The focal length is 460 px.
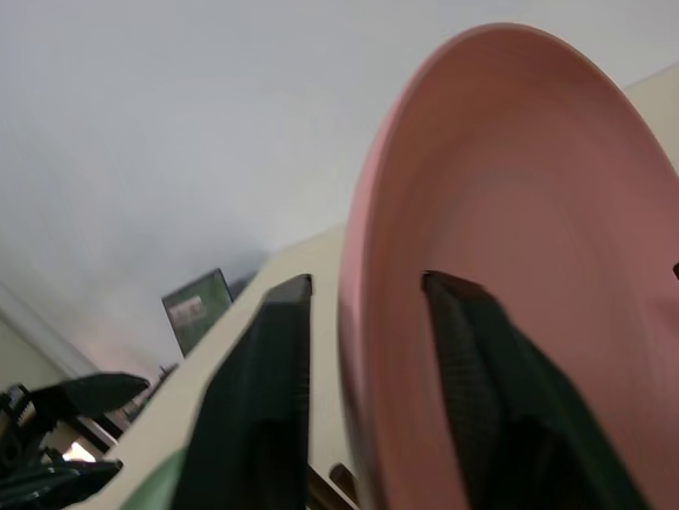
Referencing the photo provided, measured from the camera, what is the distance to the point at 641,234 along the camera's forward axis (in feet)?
0.62

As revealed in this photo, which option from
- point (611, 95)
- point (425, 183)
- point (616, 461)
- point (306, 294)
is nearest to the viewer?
point (616, 461)

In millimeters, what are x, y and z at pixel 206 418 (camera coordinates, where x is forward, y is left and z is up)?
(65, 19, -23)

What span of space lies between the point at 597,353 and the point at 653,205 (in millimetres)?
66

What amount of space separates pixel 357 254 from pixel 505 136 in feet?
0.34

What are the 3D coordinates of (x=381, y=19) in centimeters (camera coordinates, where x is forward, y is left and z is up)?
(59.0, -5.4, 30.3)

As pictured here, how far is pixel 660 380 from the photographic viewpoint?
0.578ft

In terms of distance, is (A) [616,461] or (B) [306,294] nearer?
(A) [616,461]

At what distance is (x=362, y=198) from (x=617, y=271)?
143mm

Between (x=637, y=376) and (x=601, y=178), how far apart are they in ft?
0.25

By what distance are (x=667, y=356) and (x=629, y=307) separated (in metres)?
0.02

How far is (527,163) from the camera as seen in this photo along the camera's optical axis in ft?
0.57

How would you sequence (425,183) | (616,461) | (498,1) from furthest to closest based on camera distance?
1. (498,1)
2. (425,183)
3. (616,461)

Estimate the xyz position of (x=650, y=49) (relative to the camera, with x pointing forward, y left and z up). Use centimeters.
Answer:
(48.9, -32.5, 21.5)

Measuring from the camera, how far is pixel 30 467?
23.3cm

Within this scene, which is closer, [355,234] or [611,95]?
[355,234]

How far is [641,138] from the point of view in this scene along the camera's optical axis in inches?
7.21

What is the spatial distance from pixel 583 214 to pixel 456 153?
7.1 cm

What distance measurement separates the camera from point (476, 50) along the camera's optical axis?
132 millimetres

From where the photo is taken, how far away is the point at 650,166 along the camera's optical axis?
0.19 meters

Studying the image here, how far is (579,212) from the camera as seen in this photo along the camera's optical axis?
0.18 m

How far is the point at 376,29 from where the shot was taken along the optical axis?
0.60 m

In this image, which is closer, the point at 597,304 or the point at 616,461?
the point at 616,461
